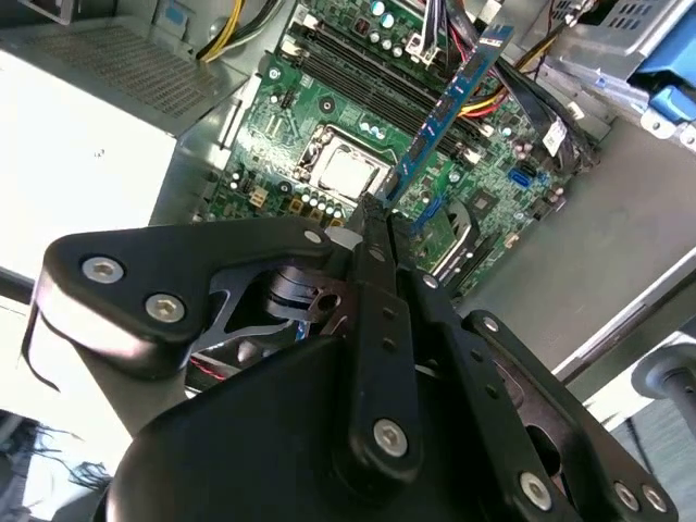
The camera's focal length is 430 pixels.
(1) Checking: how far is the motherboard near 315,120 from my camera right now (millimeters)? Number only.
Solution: 321
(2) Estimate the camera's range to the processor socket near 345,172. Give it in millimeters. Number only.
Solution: 335
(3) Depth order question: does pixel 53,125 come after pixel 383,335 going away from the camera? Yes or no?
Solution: Yes.
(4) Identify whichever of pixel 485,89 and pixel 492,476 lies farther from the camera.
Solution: pixel 485,89
